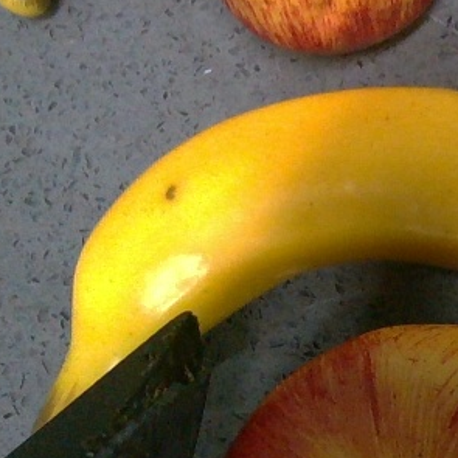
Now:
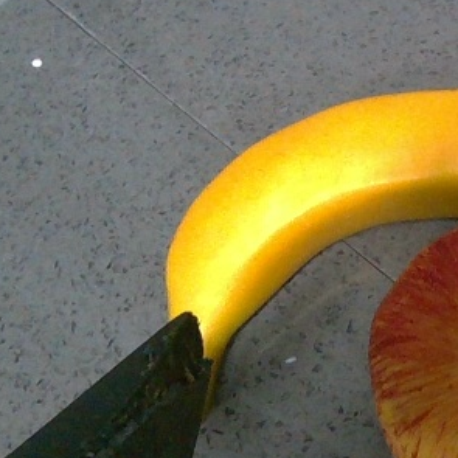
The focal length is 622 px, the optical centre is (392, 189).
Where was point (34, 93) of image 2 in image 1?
out of view
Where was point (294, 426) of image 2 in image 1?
[133, 13]
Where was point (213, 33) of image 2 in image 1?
out of view
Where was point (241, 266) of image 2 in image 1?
out of view
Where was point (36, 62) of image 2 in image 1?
out of view
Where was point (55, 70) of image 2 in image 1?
out of view
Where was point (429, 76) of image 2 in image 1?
out of view
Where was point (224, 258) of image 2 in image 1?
out of view
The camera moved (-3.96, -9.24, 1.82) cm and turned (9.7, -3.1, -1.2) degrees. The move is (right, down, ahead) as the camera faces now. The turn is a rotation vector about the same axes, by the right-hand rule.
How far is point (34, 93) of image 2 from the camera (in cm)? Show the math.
Match in image 1: out of view, so can't triangulate
Depth ≈ 26.7 cm
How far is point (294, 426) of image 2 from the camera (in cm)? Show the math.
Match in image 1: (133, 13)
Lens distortion: small
Corrected for the turn = (133, 13) rotated by (-9.7, 3.1, 1.2) degrees = (182, 120)
Disparity in y = 120 - 426 = -306 px
Pixels from centre = 120 - 189 = -69 px
Depth = (focal length * move down - pixels from centre * move ahead) / disparity = (622 * (-9.24) - (-69) * 1.82) / (-306) = (-5747.28 - (-125.58)) / (-306) = -5621.7 / (-306) = 18.4 cm
